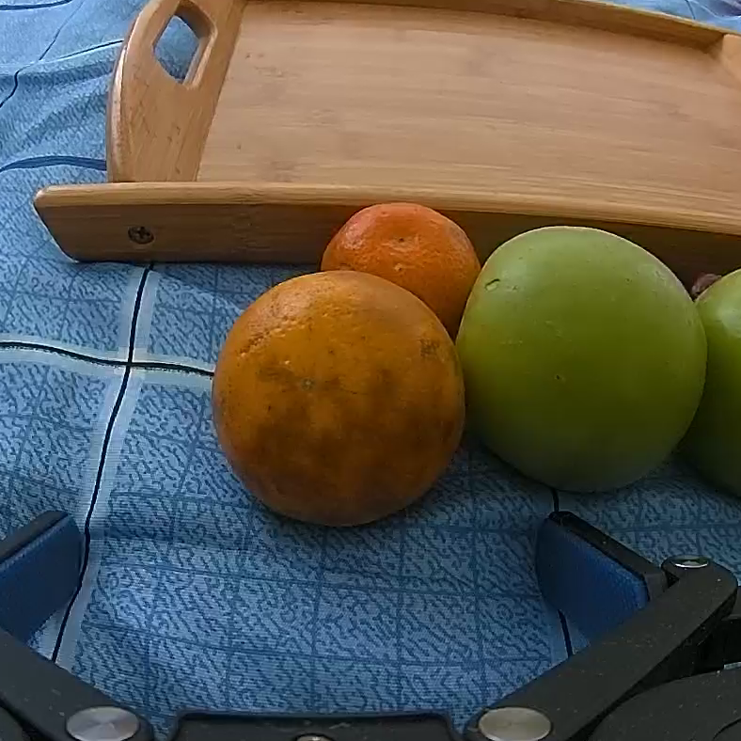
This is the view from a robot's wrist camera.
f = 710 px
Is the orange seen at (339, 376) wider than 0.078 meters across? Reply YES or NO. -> NO
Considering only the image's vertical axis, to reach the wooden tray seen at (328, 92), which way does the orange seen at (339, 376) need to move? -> up
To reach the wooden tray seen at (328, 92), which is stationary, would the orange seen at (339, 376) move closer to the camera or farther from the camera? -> farther
